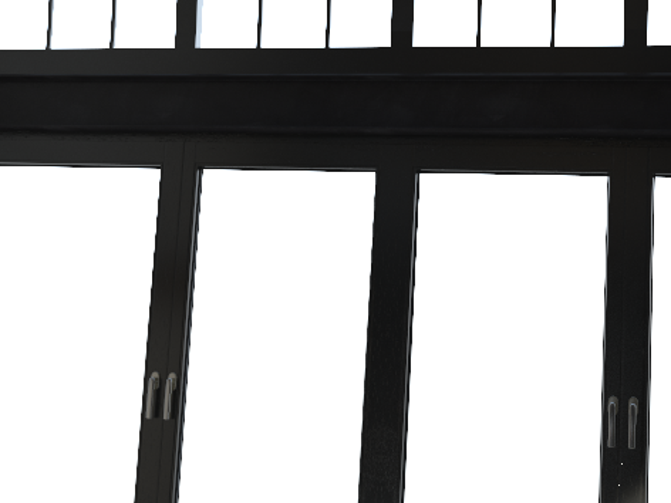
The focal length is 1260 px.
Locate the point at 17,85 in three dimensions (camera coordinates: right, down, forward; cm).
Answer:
(-148, -78, 594)

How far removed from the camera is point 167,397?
5.58 metres

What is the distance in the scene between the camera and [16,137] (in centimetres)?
597

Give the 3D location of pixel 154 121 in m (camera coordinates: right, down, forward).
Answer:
(-0.82, -0.59, 5.74)

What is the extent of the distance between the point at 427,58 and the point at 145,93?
131 cm

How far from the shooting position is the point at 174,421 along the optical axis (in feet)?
18.4

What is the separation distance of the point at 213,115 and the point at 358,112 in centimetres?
67

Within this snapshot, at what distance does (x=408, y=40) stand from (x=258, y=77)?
0.69m

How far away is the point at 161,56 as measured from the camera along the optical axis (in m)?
5.79

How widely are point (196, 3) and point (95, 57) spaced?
546 mm

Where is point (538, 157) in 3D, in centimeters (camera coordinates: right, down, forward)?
(86, -40, 529)

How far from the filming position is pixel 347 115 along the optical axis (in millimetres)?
5494

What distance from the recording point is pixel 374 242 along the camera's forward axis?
5446 millimetres

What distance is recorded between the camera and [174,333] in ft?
18.5

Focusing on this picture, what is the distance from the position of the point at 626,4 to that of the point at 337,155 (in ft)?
4.61

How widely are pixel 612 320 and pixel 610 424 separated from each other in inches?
16.6

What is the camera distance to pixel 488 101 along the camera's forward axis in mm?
5332

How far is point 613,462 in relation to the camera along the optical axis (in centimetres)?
509
